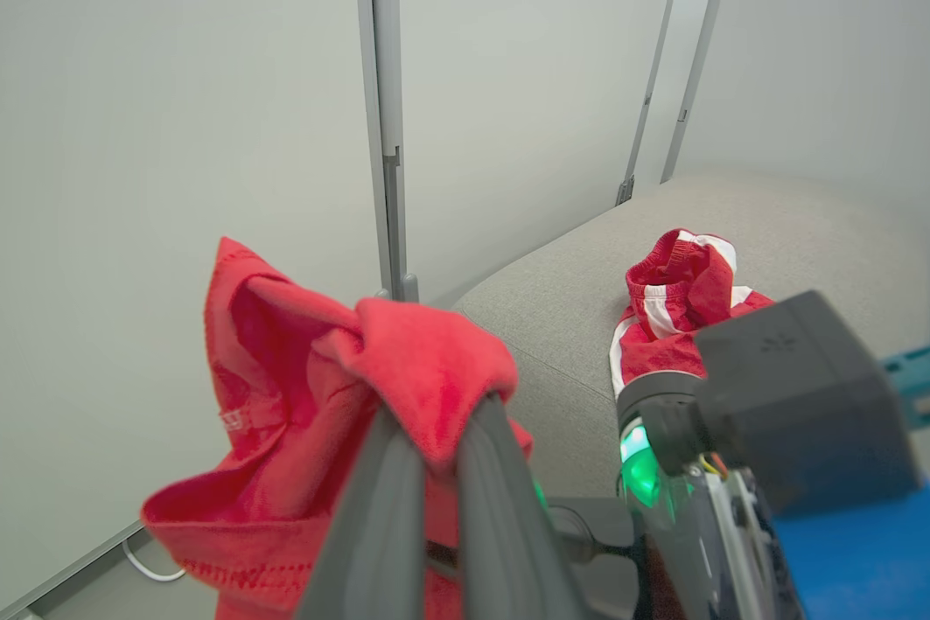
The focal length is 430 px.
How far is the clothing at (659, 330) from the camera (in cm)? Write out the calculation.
Real size ≈ 19.3 cm
Edge pixels: (612, 382), (734, 249)
Apparent size = √((734 - 612)² + (382 - 249)²) = 180 px
Depth = focal length × real size / apparent size = 430 × 19.3 / 180 = 46.1 cm
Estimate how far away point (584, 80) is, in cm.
109.4
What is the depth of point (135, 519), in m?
0.619
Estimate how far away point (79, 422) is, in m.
0.516
